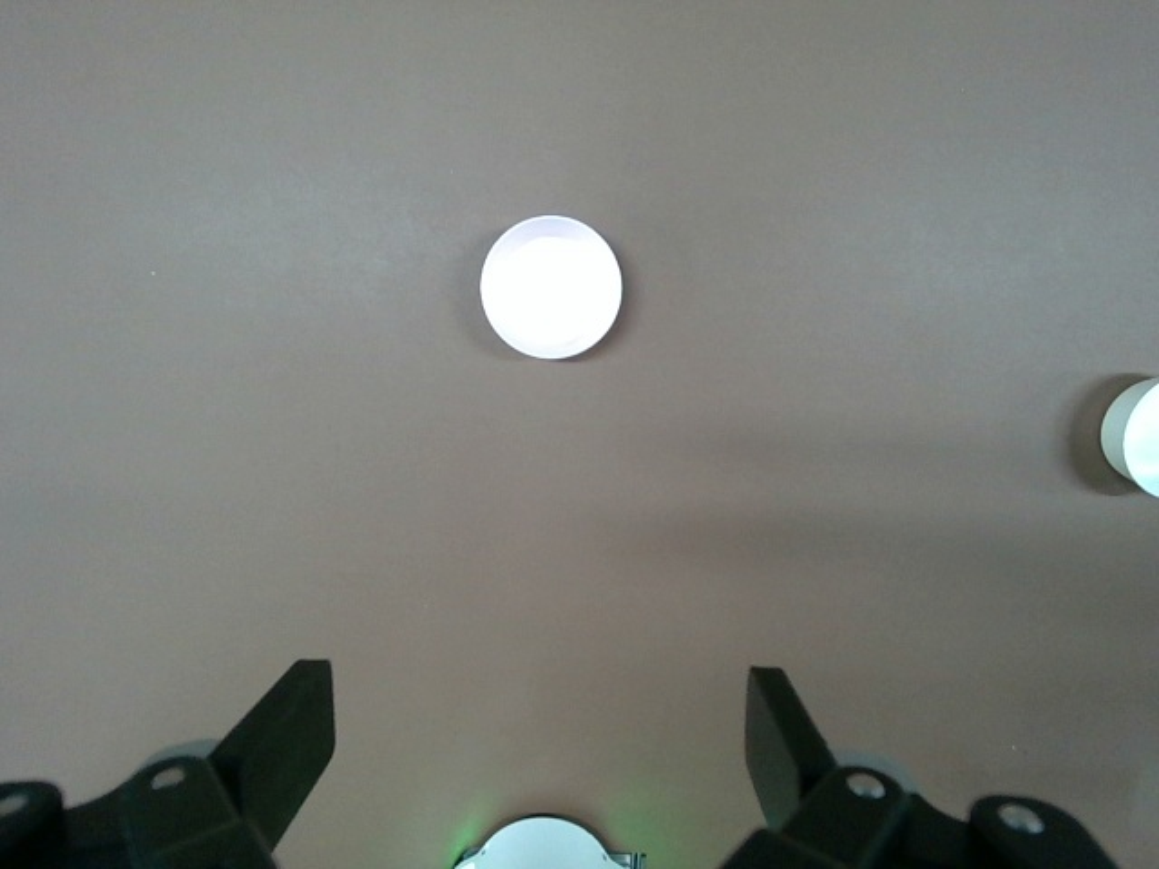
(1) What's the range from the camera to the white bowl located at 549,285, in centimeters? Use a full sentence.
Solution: In camera coordinates, the white bowl located at 549,285 has a depth of 63.2cm.
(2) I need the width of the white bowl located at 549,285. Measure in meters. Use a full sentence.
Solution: The span of the white bowl located at 549,285 from edge to edge is 0.123m.
